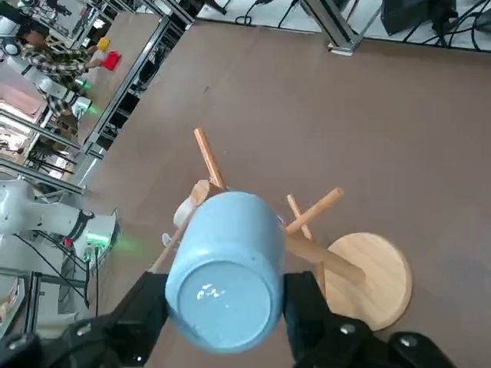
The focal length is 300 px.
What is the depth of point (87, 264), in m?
1.156
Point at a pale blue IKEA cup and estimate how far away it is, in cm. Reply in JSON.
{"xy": [224, 287], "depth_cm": 11.7}
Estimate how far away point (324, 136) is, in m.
0.653
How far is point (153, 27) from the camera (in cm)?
233.1
